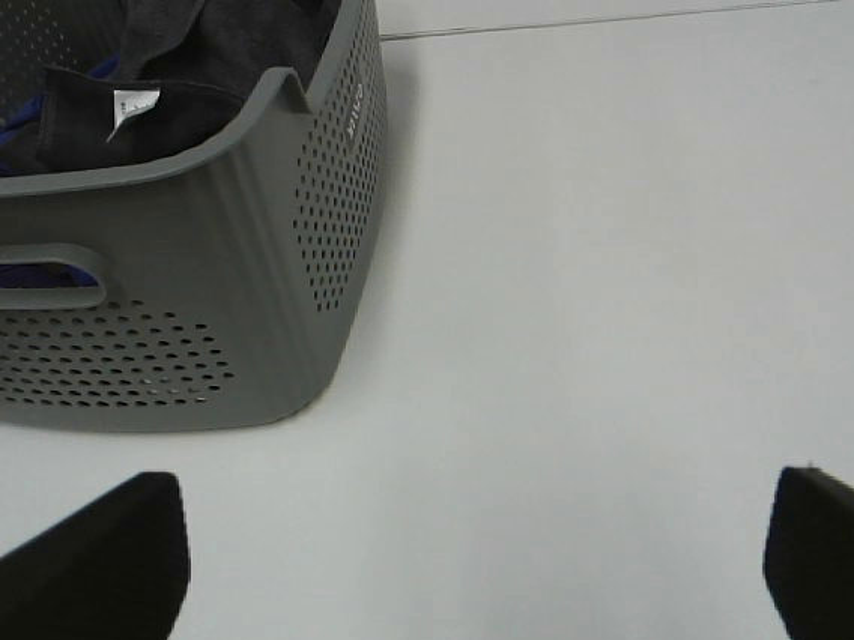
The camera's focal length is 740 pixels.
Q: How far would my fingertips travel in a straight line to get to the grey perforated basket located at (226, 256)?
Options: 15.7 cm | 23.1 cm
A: 23.1 cm
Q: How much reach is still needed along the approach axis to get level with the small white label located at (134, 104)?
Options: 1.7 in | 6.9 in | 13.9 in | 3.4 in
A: 13.9 in
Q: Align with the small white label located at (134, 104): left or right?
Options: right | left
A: left
